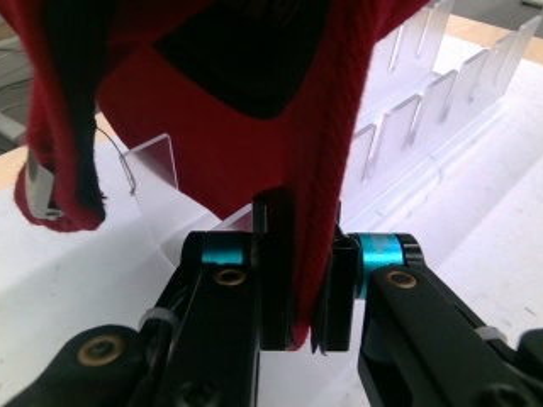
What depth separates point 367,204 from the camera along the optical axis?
234 millimetres

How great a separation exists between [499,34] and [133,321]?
0.488 m

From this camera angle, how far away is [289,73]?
73mm

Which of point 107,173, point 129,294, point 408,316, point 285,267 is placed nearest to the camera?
point 408,316

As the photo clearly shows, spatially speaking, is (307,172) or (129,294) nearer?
(307,172)

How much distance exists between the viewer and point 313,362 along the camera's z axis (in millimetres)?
168

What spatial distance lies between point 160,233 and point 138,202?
0.030 m

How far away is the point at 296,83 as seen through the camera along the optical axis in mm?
72

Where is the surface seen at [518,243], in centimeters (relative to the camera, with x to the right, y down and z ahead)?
(14.0, 2.3, 21.3)

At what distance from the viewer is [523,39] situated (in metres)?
0.265

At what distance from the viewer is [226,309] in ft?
0.210

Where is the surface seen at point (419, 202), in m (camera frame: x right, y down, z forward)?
(0.093, -0.001, 0.235)

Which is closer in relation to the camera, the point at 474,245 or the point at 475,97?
the point at 474,245

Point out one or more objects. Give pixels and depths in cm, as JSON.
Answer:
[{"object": "red fabric", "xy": [238, 128], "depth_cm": 9.7}, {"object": "rack", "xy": [442, 102], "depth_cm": 22.5}]

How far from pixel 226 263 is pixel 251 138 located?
0.108 ft

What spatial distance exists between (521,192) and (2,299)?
0.313m

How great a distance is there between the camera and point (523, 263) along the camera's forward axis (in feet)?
0.670

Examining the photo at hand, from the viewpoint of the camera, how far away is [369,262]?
84 mm
